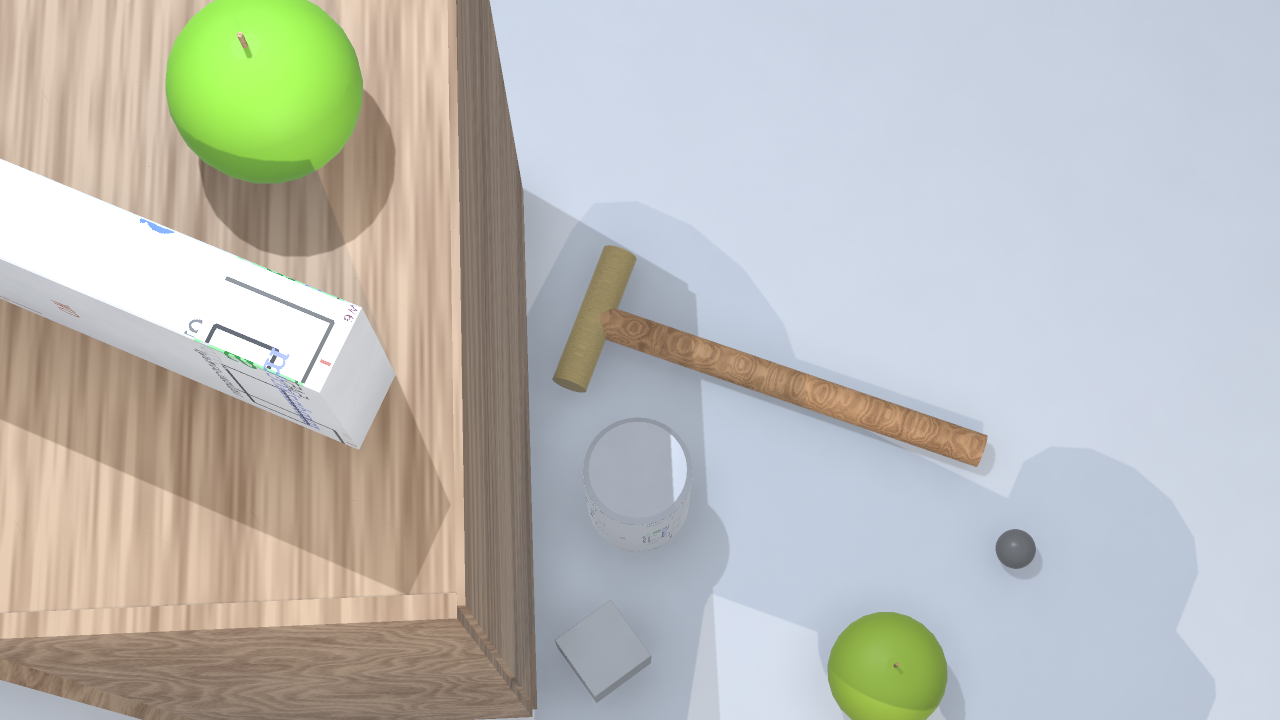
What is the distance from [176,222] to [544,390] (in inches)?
20.87

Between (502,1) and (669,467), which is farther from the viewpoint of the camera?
(502,1)

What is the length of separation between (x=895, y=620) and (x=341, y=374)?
0.599 metres

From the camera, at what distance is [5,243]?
65.3cm

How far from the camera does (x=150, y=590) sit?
2.327ft

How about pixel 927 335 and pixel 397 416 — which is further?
pixel 927 335

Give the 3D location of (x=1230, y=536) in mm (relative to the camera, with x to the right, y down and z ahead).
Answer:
(430, 129, 1229)

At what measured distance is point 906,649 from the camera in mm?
1133

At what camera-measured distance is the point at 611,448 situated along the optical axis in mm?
1136

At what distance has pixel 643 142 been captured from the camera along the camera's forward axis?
1.318 metres

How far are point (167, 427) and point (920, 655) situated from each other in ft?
1.931

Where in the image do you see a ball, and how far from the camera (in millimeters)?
(1015, 549), 1199 millimeters

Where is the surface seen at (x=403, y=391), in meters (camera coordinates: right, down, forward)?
(-0.103, 0.014, 0.734)

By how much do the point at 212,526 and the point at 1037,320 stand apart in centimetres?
74.6

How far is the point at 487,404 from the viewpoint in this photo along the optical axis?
0.869m

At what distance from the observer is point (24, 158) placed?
2.510ft

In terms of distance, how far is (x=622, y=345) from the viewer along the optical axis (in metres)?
1.262

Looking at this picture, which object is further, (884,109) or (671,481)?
(884,109)
